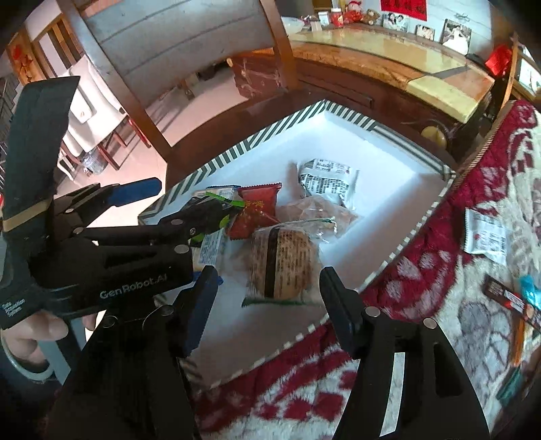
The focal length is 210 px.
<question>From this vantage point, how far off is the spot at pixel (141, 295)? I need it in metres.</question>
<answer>0.08 m.</answer>
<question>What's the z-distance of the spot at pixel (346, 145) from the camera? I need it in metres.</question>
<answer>0.26 m.</answer>
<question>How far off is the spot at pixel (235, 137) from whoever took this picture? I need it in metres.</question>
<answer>0.34 m.</answer>
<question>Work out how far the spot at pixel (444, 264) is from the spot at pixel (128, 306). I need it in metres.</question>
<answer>0.27 m.</answer>
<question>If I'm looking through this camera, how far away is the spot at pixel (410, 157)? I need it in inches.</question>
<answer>8 in.</answer>
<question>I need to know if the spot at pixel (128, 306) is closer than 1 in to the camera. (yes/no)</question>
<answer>No.</answer>
